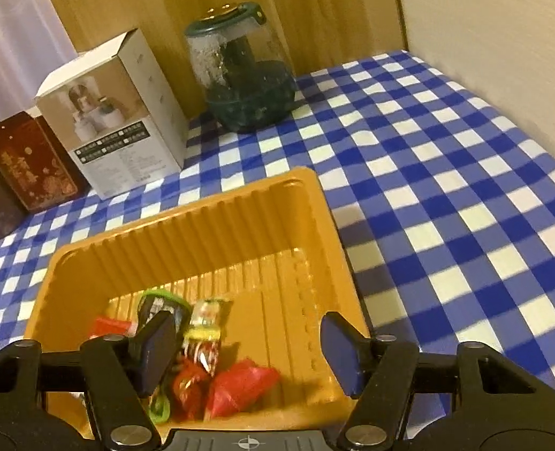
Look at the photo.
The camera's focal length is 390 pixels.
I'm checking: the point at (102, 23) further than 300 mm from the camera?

Yes

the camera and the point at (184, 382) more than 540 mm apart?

No

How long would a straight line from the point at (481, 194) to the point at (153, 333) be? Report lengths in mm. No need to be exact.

332

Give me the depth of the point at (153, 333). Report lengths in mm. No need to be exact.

106

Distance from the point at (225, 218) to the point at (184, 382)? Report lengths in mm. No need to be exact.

143

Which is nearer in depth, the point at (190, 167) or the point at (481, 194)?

point at (481, 194)

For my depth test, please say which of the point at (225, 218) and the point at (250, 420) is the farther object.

point at (225, 218)

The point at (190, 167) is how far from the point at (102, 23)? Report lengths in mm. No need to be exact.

261

